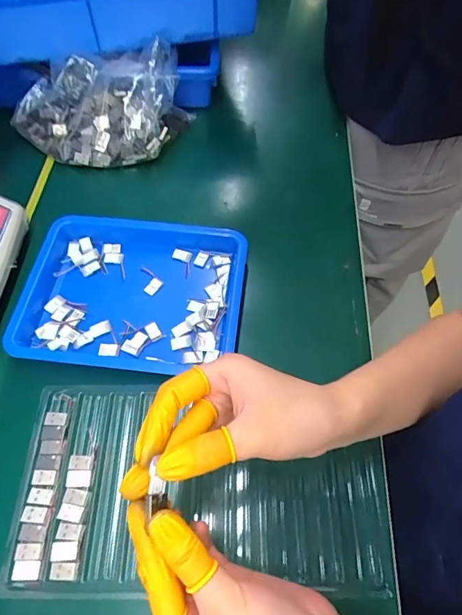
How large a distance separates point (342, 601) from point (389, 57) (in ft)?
1.958

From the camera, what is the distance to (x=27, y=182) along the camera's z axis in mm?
665

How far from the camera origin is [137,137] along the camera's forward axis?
1.733 feet

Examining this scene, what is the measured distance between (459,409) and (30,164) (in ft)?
2.190

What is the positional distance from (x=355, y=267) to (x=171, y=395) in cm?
28.7

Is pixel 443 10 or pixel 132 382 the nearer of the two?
pixel 132 382

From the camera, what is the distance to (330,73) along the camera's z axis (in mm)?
605

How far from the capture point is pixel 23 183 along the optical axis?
664 millimetres

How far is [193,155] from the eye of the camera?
62.3 centimetres

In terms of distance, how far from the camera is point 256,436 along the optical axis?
9.07 inches

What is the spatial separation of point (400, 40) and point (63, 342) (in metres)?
0.522

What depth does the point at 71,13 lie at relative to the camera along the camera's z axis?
19.17 inches

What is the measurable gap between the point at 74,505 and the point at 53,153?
428 mm

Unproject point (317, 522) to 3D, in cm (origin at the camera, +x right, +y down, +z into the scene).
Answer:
(7.1, 17.5, 33.1)

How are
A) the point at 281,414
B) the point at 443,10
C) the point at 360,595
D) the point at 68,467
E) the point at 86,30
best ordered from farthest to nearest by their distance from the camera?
1. the point at 86,30
2. the point at 443,10
3. the point at 68,467
4. the point at 360,595
5. the point at 281,414

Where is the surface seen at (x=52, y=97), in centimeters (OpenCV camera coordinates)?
(-21.1, -24.9, 49.7)

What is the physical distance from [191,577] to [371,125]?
1.743ft

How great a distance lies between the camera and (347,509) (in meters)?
0.336

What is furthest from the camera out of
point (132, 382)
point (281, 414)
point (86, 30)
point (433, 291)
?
point (433, 291)

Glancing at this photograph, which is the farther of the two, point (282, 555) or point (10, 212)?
point (10, 212)

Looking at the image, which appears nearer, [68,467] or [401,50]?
[68,467]

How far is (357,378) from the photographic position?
0.908 feet

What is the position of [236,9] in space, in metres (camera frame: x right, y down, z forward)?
(0.007, -0.364, 0.514)
